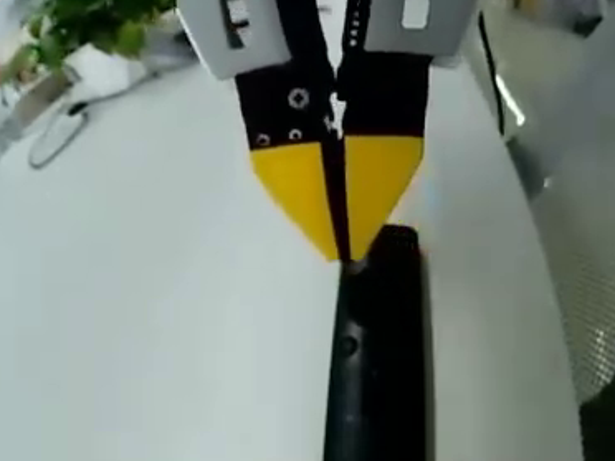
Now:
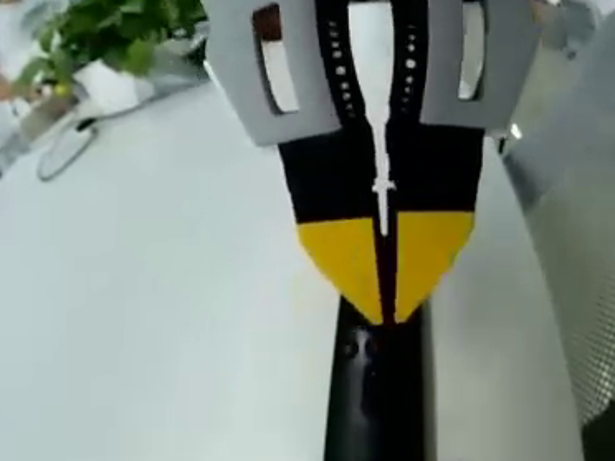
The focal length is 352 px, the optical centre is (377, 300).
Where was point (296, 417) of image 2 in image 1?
[293, 413]
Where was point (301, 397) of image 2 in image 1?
[298, 392]
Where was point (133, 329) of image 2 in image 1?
[126, 323]
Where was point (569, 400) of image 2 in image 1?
[570, 396]
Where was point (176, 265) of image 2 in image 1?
[167, 254]
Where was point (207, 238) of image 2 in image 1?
[199, 225]
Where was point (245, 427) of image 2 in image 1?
[241, 423]
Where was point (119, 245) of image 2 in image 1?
[111, 234]
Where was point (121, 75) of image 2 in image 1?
[112, 57]
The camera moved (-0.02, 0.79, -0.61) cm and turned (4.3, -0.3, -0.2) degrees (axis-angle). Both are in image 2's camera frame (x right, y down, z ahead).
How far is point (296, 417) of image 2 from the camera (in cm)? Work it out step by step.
Same point in image 1: (293, 413)
Lens distortion: too large to triangulate
Depth ≈ 14.2 cm
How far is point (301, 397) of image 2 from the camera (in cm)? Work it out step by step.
Same point in image 1: (298, 392)
Lens distortion: small
Corrected for the turn = (298, 392) rotated by (-4.3, 0.3, 0.2) degrees = (298, 420)
Shift in y = 420 - 397 = 23 px
Pixels from centre = 420 - 300 = 120 px
Depth = (focal length · move down - pixels from centre · move ahead) / shift = (352 · 0.79 - 120 · (-0.61)) / 23 = (278.08 - (-73.2)) / 23 = 351.28 / 23 = 15.3 cm
